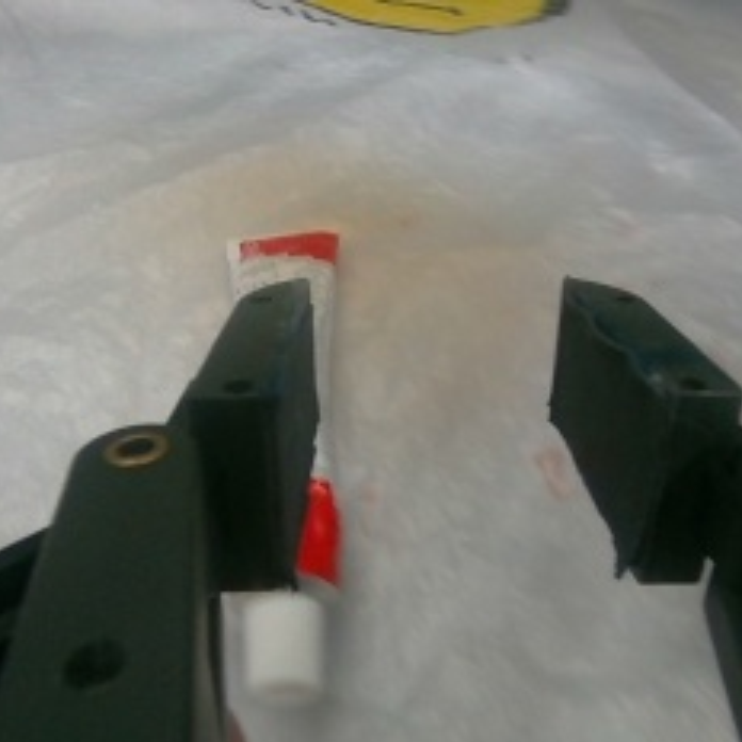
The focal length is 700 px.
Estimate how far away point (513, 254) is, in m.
0.215
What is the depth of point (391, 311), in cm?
19.5
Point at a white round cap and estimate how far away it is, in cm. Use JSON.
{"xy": [283, 615], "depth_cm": 13.5}
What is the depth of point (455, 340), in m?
0.191
